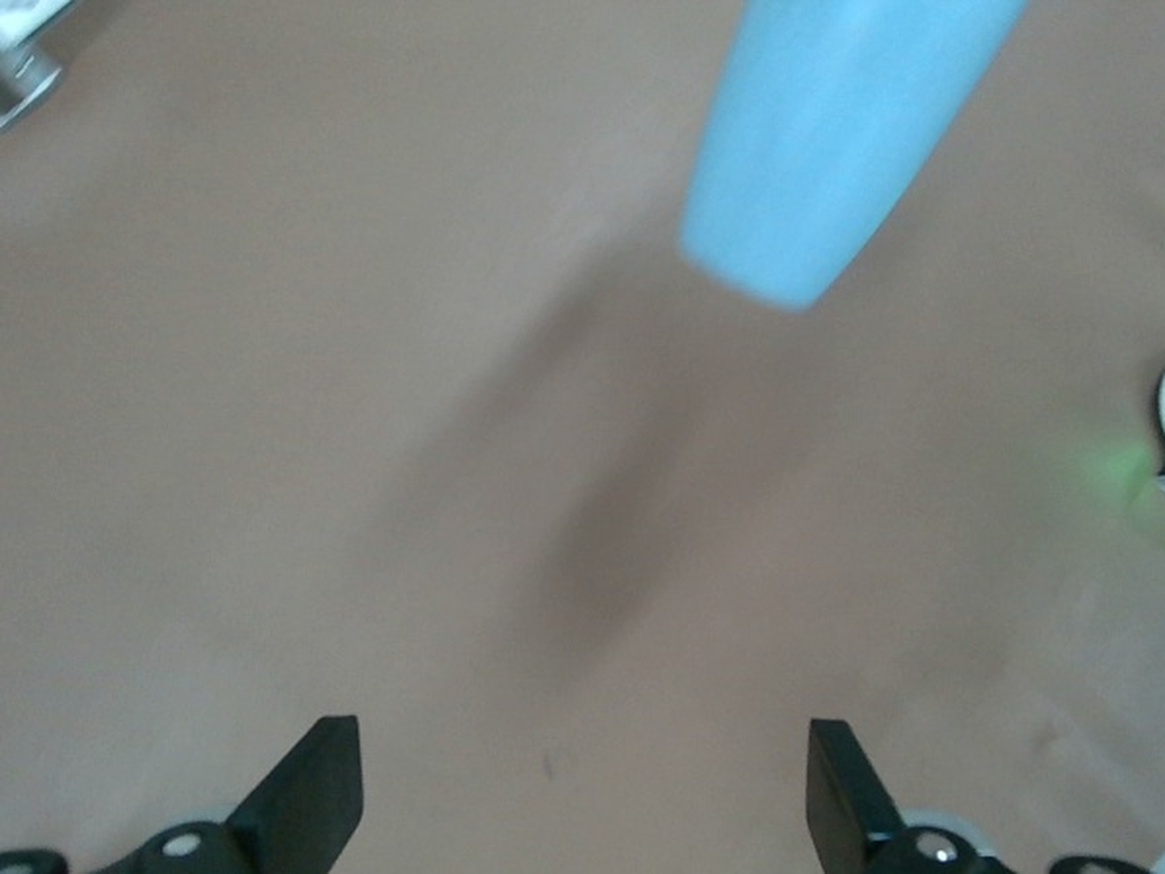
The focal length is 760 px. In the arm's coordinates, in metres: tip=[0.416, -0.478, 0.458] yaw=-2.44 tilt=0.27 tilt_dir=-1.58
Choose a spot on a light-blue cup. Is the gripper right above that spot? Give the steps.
Light-blue cup: at (841, 92)
Going straight down, the gripper lands at: (520, 621)
Offset right in the picture ≈ 0.105 m
Offset up in the picture ≈ 0.212 m
Picture right, in the arm's axes = (cos(yaw), sin(yaw)) = (cos(-2.44), sin(-2.44)) = (-0.764, -0.645)
Picture up, in the arm's axes = (-sin(yaw), cos(yaw)) = (0.645, -0.764)
Move = offset right × picture right + offset up × picture up = 0.105 × (-0.764, -0.645) + 0.212 × (0.645, -0.764) = (0.057, -0.230) m
New position = tip + move = (0.416, -0.478) + (0.057, -0.230) = (0.473, -0.708) m
Distance to move = √(0.057² + (-0.230)²) = 0.237 m
Lined up (within 0.02 m)? 0.237 ≥ 0.02, so no
